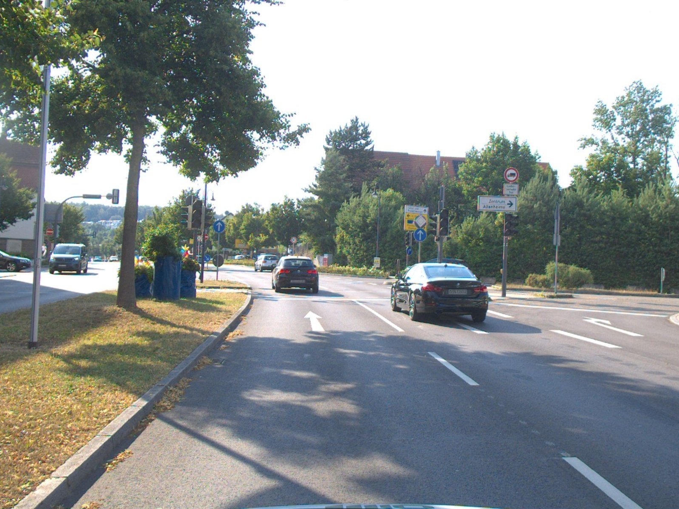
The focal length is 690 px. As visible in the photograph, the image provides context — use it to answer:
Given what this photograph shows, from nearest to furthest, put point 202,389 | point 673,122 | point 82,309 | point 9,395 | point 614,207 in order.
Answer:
1. point 9,395
2. point 202,389
3. point 82,309
4. point 614,207
5. point 673,122

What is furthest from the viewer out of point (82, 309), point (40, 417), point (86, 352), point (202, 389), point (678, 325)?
point (678, 325)

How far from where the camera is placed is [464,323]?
16365 mm

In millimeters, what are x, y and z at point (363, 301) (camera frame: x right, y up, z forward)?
(828, -1515, 23093)

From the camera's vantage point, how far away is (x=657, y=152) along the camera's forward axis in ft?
227

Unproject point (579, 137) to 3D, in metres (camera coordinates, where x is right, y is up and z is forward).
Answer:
(24.93, 11.64, 71.11)

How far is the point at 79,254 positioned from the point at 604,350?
1498 inches

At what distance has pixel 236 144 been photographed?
56.2 feet

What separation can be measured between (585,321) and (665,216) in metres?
28.0

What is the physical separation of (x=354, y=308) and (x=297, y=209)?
166ft

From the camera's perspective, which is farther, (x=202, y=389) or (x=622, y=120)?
(x=622, y=120)

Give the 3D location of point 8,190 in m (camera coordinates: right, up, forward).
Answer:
(-27.35, 5.08, 56.77)

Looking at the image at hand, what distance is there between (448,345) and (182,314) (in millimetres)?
6634

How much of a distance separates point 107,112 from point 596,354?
1034cm

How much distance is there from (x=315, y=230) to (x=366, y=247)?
39.6ft

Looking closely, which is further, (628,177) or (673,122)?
(673,122)

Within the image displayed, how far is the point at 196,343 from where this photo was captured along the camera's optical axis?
1084 centimetres

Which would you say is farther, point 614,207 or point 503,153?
point 503,153

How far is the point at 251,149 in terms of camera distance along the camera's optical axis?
17054mm

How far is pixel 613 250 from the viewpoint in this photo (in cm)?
4355

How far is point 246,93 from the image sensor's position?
14563 mm

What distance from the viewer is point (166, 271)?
64.1ft

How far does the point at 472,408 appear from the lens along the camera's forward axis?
6.94 metres
